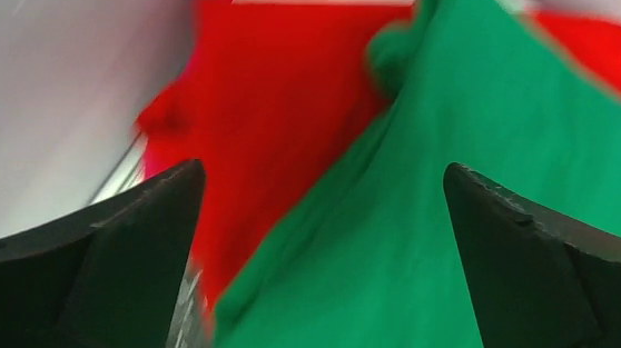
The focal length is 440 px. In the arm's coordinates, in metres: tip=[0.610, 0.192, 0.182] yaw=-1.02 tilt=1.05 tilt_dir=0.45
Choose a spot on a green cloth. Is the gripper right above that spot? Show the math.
Green cloth: at (352, 294)
Going straight down, the gripper lands at: (314, 180)
Gap right in the image ~ 0.016 m
Gap up in the image ~ -0.045 m
Image right, in the arm's axes = (cos(yaw), sin(yaw)) = (cos(-1.02), sin(-1.02)) = (0.523, -0.852)
Image up, in the arm's axes = (-sin(yaw), cos(yaw)) = (0.852, 0.523)
Move = gap right * image right + gap up * image up = 0.016 * (0.523, -0.852) + (-0.045) * (0.852, 0.523) = (-0.030, -0.037) m
Goal = tip + move = (0.610, 0.192) + (-0.030, -0.037) = (0.580, 0.155) m
Length of the move = sqrt((-0.030)**2 + (-0.037)**2) = 0.048 m
Lined up (within 0.02 m)? 0.048 >= 0.02, so no
